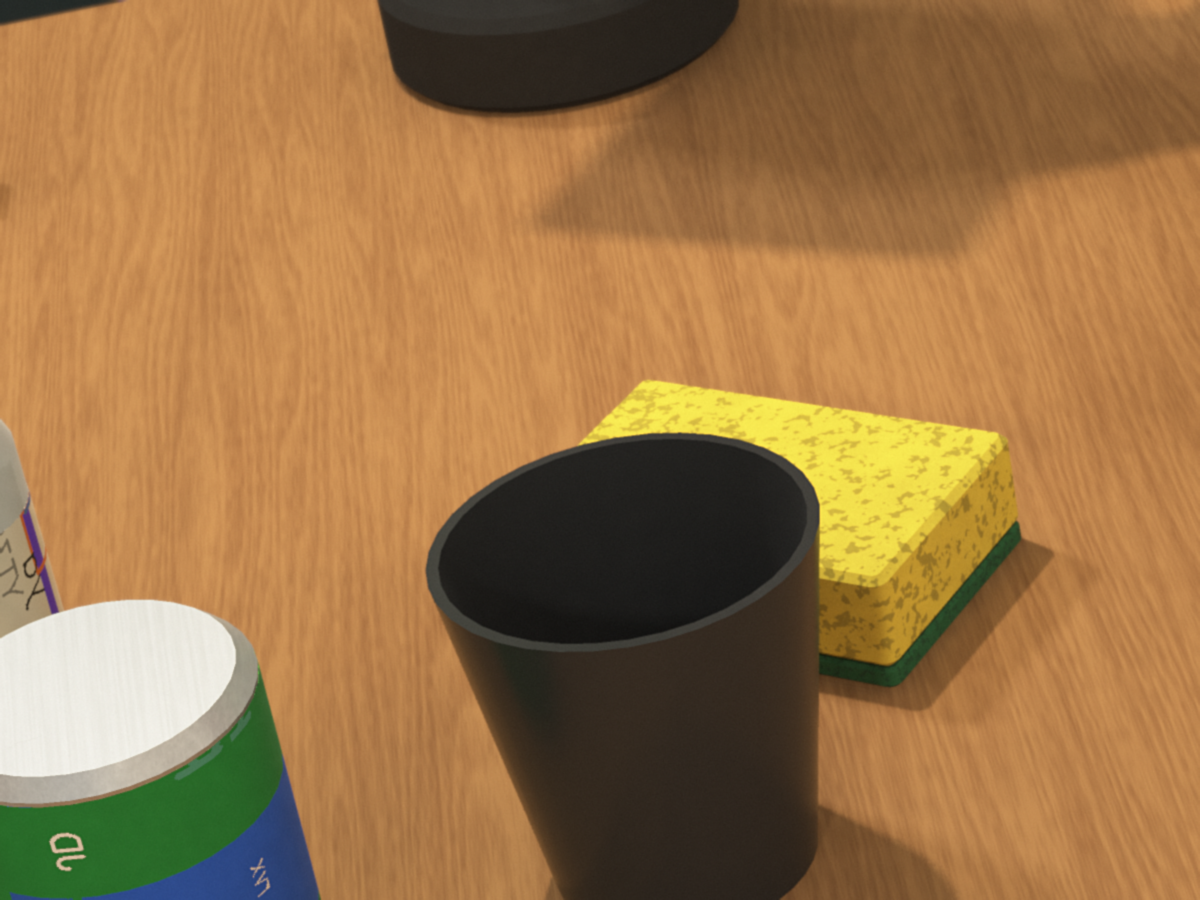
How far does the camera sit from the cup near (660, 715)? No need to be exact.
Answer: 86 cm
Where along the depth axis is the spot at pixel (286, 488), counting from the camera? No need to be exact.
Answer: 112 cm
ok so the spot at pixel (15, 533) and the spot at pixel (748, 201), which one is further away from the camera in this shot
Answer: the spot at pixel (748, 201)
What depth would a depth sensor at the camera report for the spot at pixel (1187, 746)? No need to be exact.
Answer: 94 cm
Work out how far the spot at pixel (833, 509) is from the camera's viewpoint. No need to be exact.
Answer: 99 cm
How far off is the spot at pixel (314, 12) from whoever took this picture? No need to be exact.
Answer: 141 cm
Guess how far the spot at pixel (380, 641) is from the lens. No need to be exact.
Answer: 104 cm
